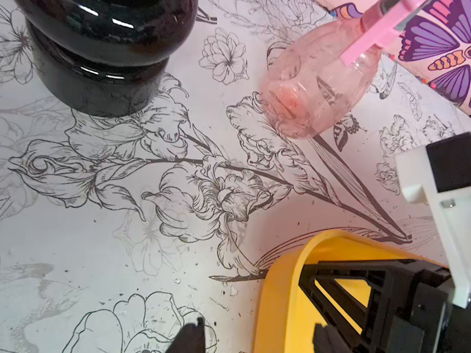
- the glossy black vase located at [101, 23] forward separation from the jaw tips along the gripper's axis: 10.6 centimeters
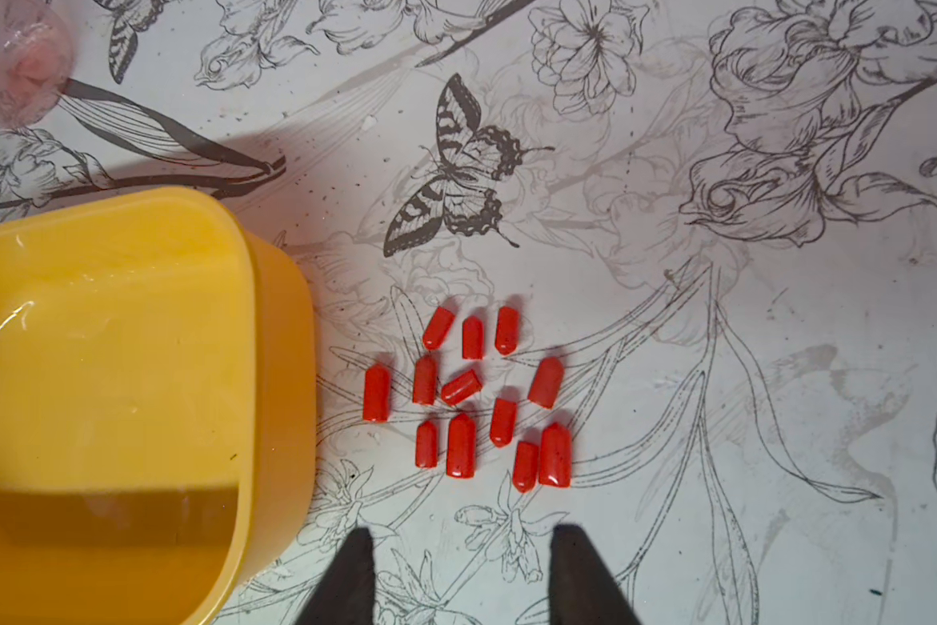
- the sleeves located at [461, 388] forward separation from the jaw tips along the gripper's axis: 12.2 centimeters
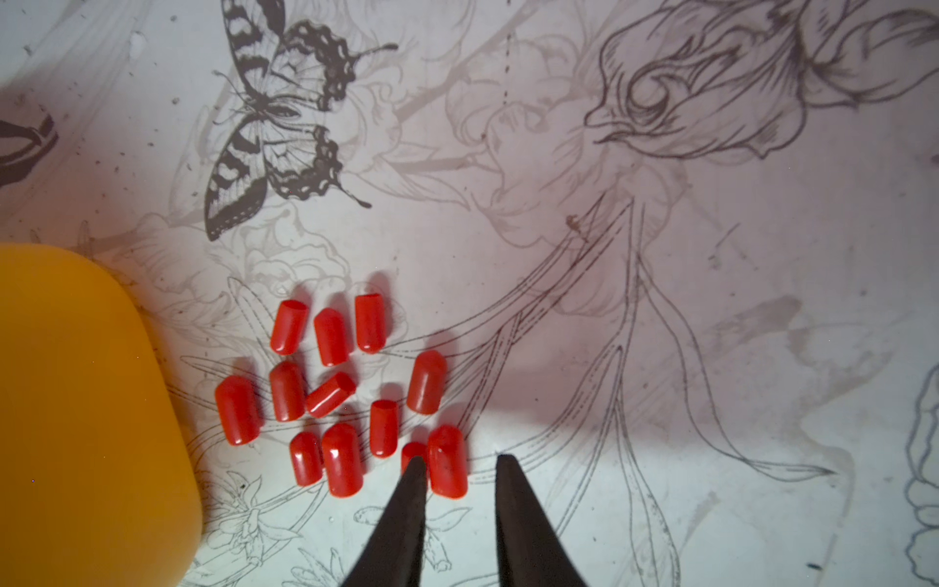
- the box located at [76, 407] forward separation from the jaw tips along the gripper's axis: 1.4 centimeters
